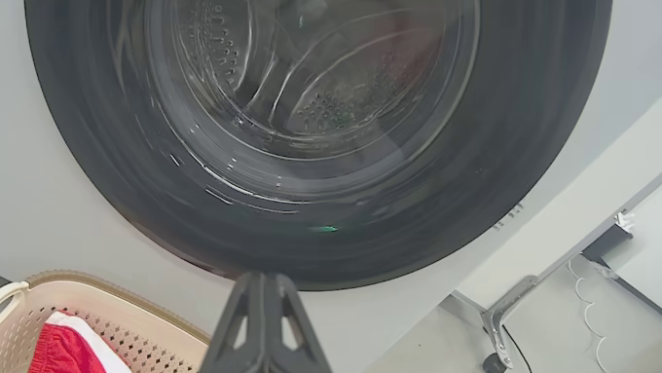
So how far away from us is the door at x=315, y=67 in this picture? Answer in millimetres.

It's roughly 436 millimetres from the lens.

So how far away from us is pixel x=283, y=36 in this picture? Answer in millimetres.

It's roughly 425 millimetres from the lens.

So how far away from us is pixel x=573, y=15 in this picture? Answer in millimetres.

It's roughly 369 millimetres from the lens.

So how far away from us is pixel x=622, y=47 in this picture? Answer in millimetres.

It's roughly 394 millimetres from the lens.

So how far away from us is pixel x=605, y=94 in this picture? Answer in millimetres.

It's roughly 407 millimetres from the lens.

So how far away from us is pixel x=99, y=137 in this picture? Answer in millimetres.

It's roughly 392 millimetres from the lens.

